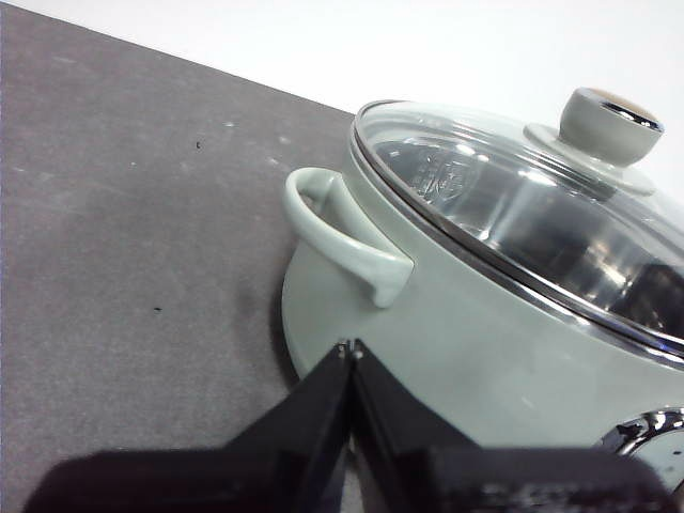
The point at (52,442) is how far from the camera? Answer in a sentence.
Answer:
As far as I can tell, the point at (52,442) is 20.3 cm from the camera.
From the camera's viewpoint, is the point at (462,171) closer in than the point at (366,409)?
Answer:
No.
Is it the point at (292,50) or the point at (223,305) that's closer to the camera? Answer in a sentence.
Answer:
In the comparison between the point at (292,50) and the point at (223,305), the closer to the camera is the point at (223,305).
Is the camera more than 4.4 cm away from the point at (377,469)?
Answer:
Yes.
depth of the point at (571,64)
Answer in a sentence.
Answer:
The point at (571,64) appears at a camera distance of 76.8 cm.
